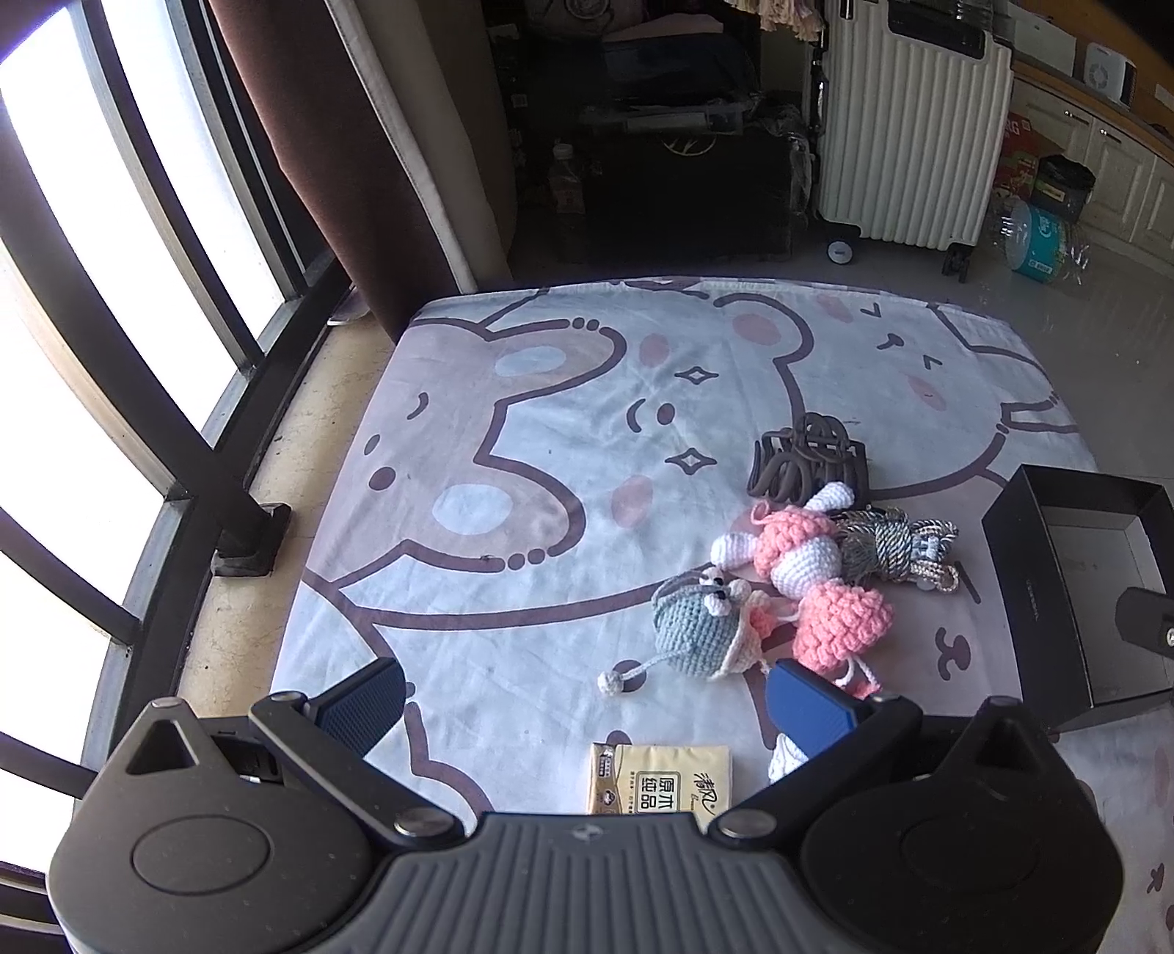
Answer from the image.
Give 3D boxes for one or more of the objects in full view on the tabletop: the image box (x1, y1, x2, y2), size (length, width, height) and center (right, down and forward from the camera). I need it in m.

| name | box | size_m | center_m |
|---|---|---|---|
| gray crochet toy | [597, 568, 775, 696] | [0.104, 0.055, 0.053] | [0.057, 0.089, 0.294] |

